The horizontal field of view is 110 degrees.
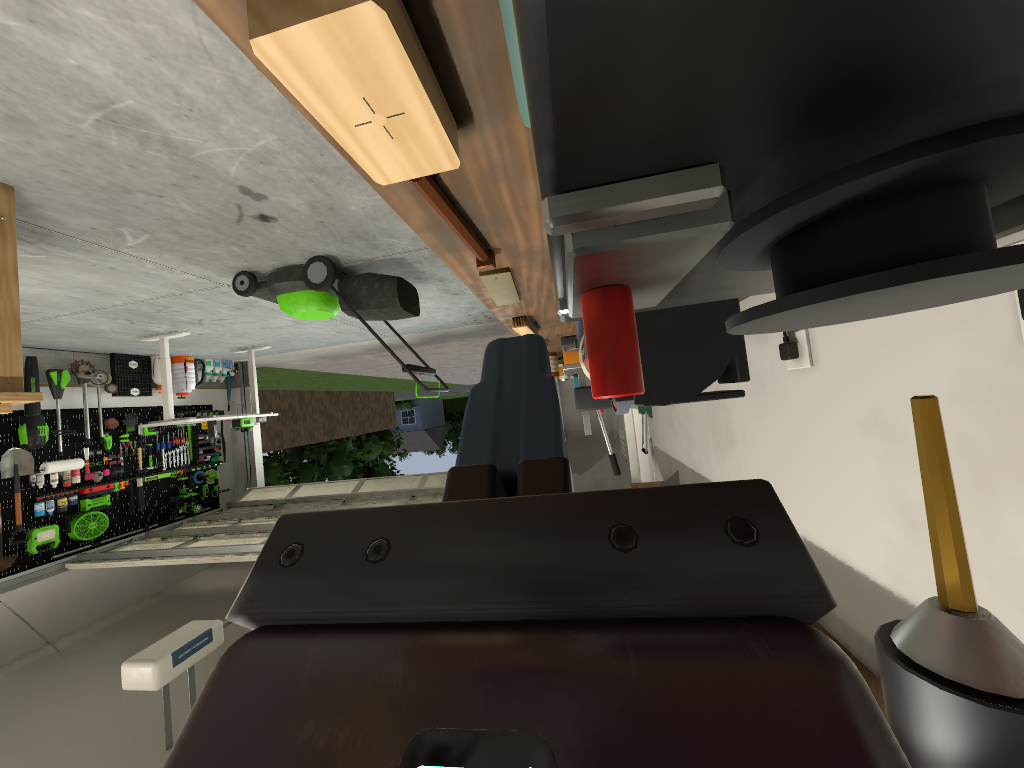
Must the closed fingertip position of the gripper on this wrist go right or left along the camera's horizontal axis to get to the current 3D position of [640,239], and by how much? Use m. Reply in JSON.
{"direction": "right", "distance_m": 0.028}

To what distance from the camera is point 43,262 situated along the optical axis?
6.922ft

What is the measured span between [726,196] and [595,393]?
0.216ft

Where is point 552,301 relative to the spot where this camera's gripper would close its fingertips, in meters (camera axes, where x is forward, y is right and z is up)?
(0.679, 0.087, 0.184)

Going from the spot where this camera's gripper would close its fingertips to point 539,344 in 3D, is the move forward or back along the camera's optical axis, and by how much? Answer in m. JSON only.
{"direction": "back", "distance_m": 0.019}

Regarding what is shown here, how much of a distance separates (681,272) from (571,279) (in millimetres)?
37

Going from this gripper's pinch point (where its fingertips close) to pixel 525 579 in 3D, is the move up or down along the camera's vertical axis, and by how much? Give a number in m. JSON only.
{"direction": "down", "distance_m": 0.033}

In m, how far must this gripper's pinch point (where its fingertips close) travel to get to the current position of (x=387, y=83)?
0.192

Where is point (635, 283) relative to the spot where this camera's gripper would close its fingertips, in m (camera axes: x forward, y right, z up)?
(-0.008, 0.038, 0.032)

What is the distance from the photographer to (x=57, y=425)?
381.2cm

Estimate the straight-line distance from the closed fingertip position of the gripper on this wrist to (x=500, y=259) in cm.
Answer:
44.7

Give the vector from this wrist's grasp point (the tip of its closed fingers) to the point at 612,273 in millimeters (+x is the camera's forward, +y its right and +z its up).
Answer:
(-21, 26, 31)

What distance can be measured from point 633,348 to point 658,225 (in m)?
0.043

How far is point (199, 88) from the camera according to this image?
115.8 cm

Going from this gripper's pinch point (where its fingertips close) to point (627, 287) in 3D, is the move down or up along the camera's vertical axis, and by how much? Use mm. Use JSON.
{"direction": "up", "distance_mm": 30}

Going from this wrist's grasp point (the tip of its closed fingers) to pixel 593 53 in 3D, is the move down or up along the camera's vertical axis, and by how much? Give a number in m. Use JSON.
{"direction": "up", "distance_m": 0.044}

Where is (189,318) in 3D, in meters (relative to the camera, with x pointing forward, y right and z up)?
(3.400, -3.056, 0.621)

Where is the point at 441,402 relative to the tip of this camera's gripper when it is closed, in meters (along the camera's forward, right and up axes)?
(37.841, -7.465, -1.960)

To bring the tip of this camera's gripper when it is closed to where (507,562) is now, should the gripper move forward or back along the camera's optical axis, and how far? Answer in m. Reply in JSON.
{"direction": "back", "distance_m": 0.072}

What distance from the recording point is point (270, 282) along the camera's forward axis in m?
2.499
